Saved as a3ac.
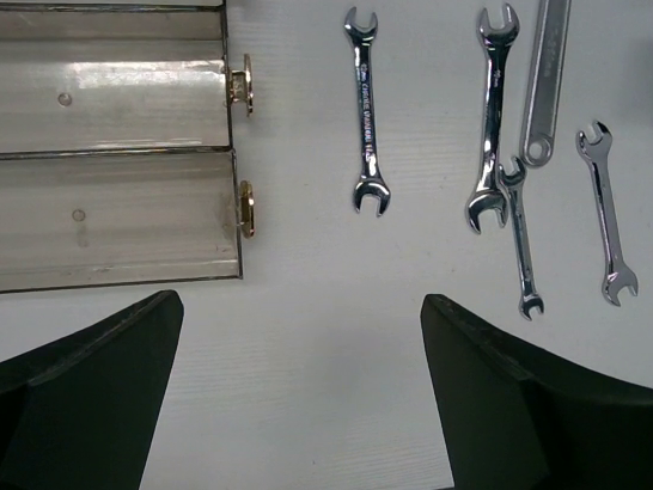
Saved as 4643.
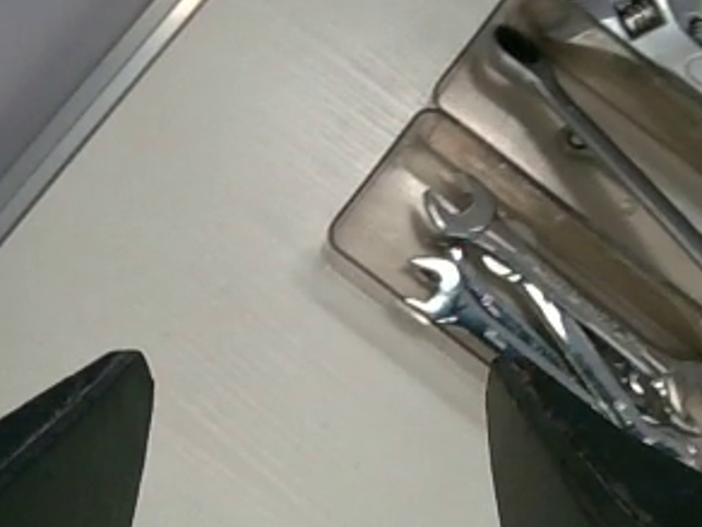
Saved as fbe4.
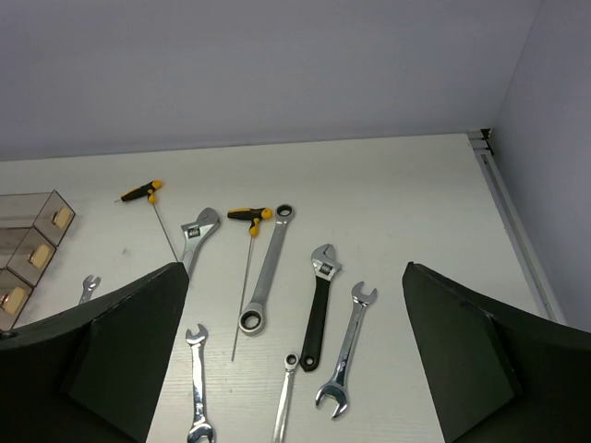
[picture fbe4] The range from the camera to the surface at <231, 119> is 725 mm.
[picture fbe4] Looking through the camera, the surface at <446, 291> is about 106 mm away.
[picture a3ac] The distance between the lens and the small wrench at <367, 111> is 347 mm.
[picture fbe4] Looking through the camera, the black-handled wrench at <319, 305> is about 505 mm away.
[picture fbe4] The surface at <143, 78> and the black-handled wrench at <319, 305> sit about 514 mm from each other.
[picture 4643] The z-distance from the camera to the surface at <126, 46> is 473 mm.
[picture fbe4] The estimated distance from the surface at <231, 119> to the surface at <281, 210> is 236 mm.
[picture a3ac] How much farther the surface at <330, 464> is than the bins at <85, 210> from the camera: 61 mm.
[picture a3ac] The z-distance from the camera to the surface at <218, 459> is 364 mm.
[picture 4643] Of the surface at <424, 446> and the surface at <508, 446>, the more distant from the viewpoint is the surface at <424, 446>.
